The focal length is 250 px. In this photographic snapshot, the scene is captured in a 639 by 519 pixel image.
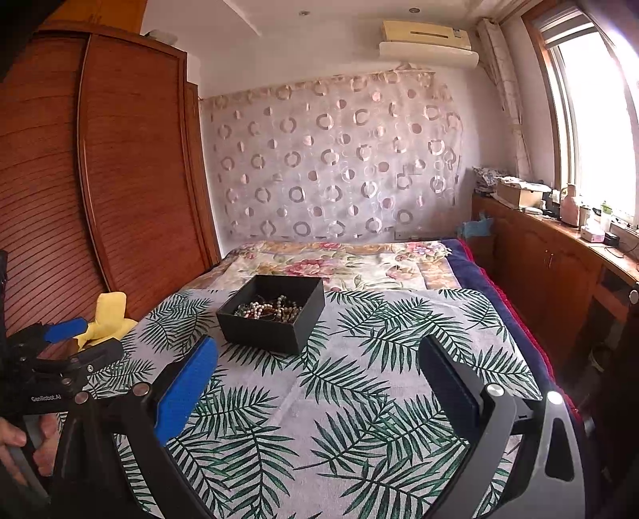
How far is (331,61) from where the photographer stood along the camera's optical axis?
1601 mm

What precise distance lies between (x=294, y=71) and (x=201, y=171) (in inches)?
51.43

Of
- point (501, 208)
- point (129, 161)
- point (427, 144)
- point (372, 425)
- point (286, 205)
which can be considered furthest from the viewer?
point (286, 205)

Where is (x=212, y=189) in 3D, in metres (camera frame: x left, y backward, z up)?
(1.070, -2.238, 0.818)

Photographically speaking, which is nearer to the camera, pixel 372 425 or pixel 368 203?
pixel 372 425

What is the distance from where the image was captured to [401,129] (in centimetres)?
176.0

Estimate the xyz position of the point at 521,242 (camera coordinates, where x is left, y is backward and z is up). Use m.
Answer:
(-1.322, -1.183, 0.174)

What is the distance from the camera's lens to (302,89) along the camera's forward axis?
5.715 ft

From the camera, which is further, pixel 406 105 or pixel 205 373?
pixel 406 105

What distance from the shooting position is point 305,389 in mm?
269

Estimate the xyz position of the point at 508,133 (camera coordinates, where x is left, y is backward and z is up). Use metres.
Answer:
(-1.661, -1.408, 1.190)

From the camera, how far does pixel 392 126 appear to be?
1767 millimetres

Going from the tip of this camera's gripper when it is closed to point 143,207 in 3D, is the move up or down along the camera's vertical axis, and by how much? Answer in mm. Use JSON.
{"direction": "up", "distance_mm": 330}

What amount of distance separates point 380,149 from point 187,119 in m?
1.520

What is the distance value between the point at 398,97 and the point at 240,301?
2130mm

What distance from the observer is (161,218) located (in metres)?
1.059

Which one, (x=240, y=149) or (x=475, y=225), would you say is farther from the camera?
(x=240, y=149)

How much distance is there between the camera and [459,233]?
1.722 m

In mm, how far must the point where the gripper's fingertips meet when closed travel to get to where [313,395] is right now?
171

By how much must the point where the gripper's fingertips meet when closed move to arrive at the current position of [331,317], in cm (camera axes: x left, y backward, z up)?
(-2.1, -26.8, -4.3)

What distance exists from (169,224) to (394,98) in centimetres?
196.3

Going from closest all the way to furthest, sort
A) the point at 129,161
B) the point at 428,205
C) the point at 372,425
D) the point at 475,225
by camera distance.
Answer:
1. the point at 372,425
2. the point at 129,161
3. the point at 475,225
4. the point at 428,205

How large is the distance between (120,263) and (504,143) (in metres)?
2.857

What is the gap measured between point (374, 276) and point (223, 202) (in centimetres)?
181.7

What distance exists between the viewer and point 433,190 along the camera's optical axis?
1.918 meters

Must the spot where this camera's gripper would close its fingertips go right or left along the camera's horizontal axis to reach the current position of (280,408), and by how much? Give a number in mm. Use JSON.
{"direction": "left", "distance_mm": 43}

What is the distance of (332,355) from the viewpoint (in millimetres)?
318
